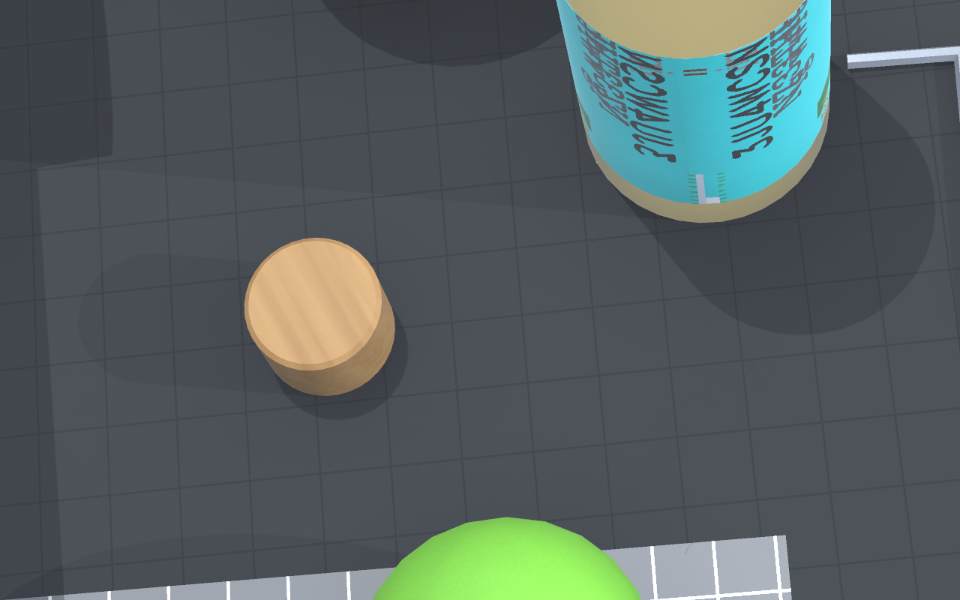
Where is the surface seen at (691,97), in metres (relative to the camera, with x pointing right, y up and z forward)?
(0.049, 0.047, 0.652)

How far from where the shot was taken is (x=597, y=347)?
72.9 cm

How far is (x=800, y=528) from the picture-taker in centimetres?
70.9

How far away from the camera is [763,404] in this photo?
720 mm

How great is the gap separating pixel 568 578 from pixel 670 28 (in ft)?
0.426

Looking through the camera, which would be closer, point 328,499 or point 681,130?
point 681,130

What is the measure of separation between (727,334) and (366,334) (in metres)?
0.094

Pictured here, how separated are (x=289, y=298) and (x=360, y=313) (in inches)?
0.74

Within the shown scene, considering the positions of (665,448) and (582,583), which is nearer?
(582,583)

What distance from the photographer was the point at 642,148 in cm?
69.3

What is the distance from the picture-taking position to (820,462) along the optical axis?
0.713 metres

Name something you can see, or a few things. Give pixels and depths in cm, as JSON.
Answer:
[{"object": "cylinder", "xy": [319, 316], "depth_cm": 71.2}]

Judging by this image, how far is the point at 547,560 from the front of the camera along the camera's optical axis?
2.139 feet

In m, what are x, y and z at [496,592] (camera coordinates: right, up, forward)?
(0.004, -0.067, 0.646)

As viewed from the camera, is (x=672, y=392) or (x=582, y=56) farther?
(x=672, y=392)

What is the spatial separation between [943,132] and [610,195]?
8.8cm

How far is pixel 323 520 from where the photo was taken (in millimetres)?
724

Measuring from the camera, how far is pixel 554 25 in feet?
2.486
